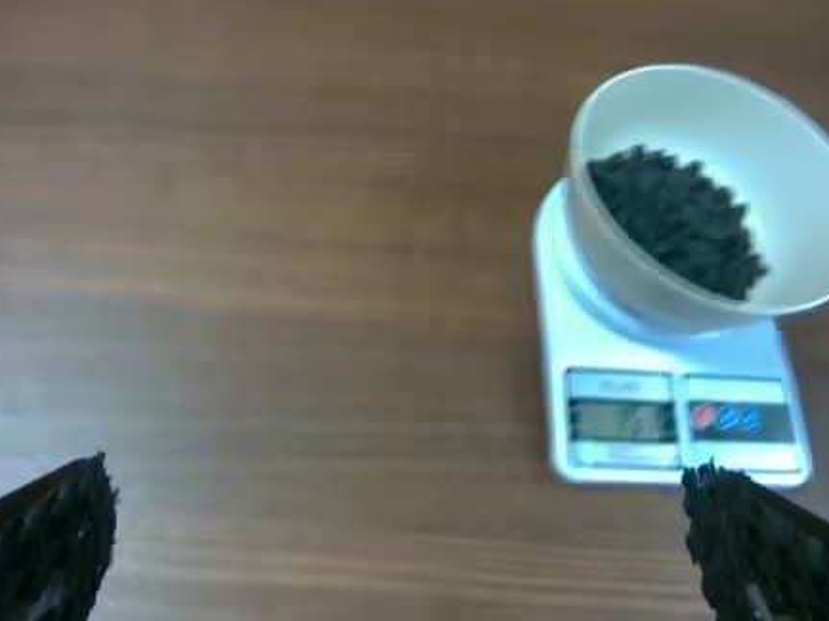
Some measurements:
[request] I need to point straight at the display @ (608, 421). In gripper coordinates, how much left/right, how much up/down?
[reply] Right: 4.2 inches / down: 6.0 inches
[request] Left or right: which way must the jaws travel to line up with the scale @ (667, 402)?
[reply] Right
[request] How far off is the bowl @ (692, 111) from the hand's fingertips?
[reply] Approximately 14.7 inches
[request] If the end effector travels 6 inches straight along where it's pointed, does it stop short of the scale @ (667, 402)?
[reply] Yes
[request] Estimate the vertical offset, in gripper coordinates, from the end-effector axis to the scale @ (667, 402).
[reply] Down: 5.9 inches
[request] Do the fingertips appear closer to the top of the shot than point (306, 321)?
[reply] No
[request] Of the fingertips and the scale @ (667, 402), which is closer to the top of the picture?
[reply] The scale @ (667, 402)
